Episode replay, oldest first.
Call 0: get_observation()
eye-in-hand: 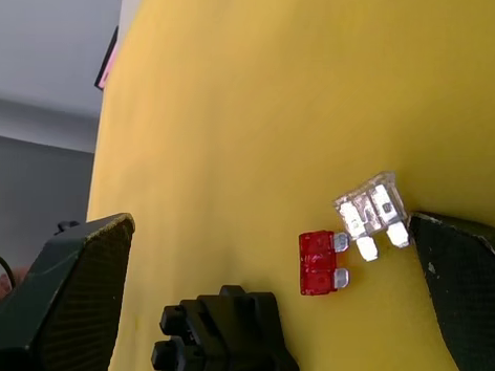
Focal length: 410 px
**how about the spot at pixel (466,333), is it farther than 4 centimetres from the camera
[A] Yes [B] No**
[A]

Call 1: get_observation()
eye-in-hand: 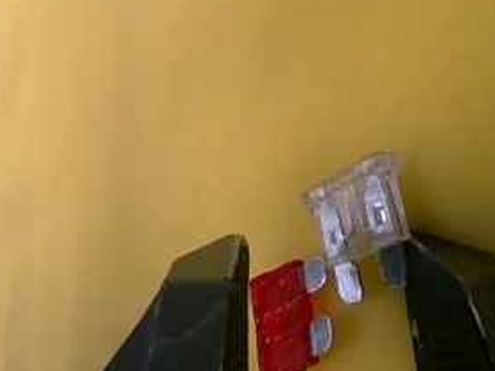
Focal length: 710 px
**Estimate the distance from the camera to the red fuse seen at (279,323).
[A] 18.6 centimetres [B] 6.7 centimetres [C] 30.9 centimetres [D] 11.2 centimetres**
[D]

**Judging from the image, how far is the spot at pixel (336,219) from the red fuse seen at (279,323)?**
2.0 centimetres

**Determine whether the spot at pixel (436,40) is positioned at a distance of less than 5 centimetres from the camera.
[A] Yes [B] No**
[B]

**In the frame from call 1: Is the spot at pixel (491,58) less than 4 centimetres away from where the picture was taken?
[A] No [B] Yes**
[A]

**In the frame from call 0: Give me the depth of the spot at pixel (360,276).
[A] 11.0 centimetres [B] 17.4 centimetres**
[A]

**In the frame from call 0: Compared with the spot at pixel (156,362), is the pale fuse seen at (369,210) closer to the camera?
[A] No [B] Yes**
[B]

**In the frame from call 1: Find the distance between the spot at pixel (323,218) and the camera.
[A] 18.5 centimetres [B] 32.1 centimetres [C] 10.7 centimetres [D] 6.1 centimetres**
[C]

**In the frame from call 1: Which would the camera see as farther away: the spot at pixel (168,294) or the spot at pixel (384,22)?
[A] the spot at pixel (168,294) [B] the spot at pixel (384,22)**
[B]

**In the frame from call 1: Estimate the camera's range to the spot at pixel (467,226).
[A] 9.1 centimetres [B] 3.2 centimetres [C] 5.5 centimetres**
[A]

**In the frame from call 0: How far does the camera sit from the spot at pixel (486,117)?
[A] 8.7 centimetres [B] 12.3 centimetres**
[A]

